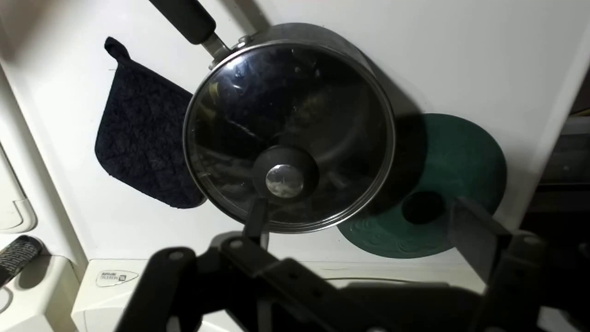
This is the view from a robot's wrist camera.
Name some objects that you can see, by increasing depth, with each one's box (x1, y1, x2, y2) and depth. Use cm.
saucepan with glass lid: [150, 0, 395, 233]; 28.4 cm
green round lid: [338, 113, 507, 258]; 43.3 cm

